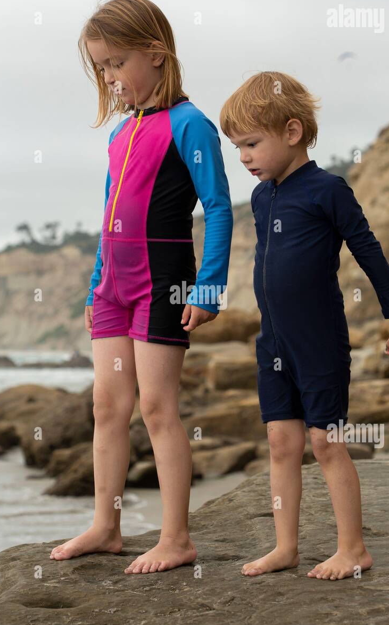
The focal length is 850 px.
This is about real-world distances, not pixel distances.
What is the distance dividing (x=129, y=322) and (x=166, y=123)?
2.33 feet

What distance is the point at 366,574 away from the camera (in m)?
2.64

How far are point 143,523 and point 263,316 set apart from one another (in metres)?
3.87

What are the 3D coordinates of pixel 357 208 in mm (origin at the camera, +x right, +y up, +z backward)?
(511, 327, -2659)

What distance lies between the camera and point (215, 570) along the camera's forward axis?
2.81m

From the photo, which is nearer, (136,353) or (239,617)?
(239,617)

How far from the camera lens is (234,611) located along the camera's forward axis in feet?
7.78

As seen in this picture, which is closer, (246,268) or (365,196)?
(365,196)

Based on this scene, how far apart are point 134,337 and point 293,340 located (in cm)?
58

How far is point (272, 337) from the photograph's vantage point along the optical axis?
280 centimetres

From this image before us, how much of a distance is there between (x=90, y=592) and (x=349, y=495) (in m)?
0.86

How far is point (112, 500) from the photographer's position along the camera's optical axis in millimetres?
3069

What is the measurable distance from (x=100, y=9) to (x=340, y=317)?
1393 millimetres

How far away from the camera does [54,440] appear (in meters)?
9.66

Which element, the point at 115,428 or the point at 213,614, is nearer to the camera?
the point at 213,614

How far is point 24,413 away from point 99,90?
1117 centimetres

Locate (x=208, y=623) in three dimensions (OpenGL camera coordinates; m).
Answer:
(0.04, -0.84, -2.29)

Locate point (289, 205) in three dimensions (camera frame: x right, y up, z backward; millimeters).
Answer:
(307, 343, -2727)

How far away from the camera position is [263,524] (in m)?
3.42

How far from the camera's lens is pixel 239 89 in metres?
2.77

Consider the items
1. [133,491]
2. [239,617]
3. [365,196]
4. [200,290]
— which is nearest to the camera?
[239,617]

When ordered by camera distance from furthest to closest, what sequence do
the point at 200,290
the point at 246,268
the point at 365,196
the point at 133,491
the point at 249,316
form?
the point at 246,268, the point at 365,196, the point at 249,316, the point at 133,491, the point at 200,290

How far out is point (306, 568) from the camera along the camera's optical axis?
2.75 metres
